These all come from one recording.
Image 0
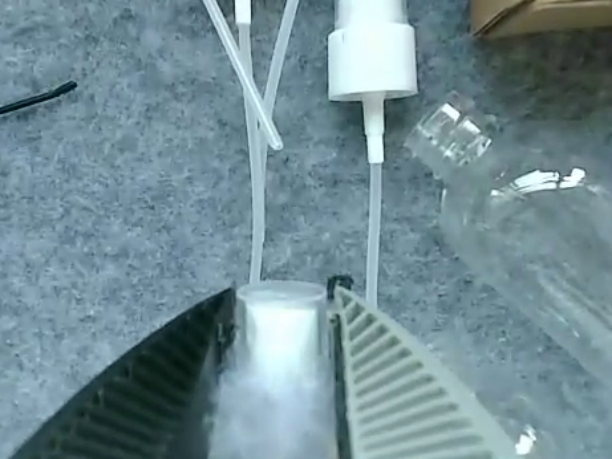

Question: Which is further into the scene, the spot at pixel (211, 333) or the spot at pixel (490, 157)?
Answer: the spot at pixel (490, 157)

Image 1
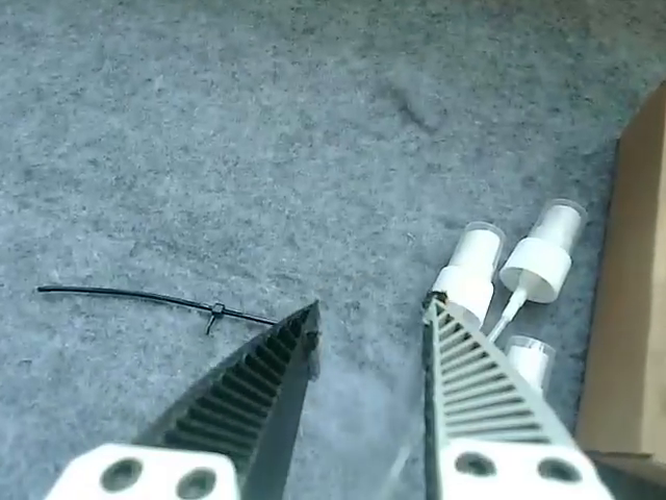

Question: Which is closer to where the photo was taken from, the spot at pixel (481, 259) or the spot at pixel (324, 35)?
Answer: the spot at pixel (481, 259)

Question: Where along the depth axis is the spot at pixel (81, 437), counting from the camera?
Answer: approximately 17.6cm

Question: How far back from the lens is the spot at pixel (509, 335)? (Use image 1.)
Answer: approximately 19.1cm

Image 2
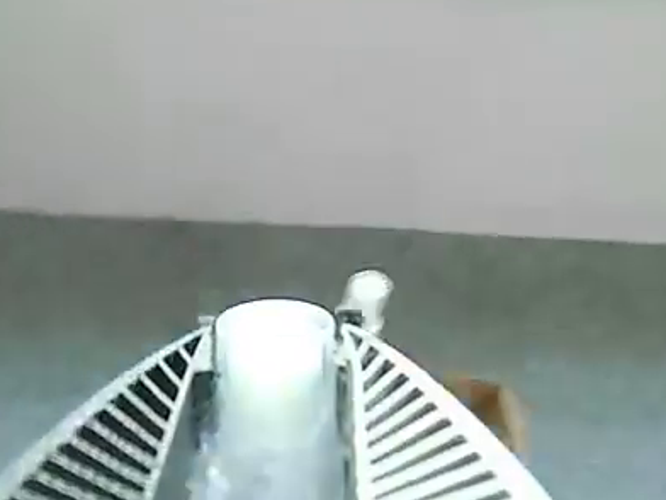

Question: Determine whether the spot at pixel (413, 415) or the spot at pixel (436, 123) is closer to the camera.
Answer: the spot at pixel (413, 415)

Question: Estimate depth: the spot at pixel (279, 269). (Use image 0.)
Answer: approximately 17.8cm

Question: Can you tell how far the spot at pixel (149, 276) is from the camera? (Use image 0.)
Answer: approximately 18.1cm

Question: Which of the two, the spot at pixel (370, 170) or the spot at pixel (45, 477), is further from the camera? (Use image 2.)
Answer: the spot at pixel (370, 170)

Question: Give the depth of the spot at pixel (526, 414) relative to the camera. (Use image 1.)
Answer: approximately 8.7cm

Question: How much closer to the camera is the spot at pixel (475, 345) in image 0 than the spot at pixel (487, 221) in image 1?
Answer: 2.9cm

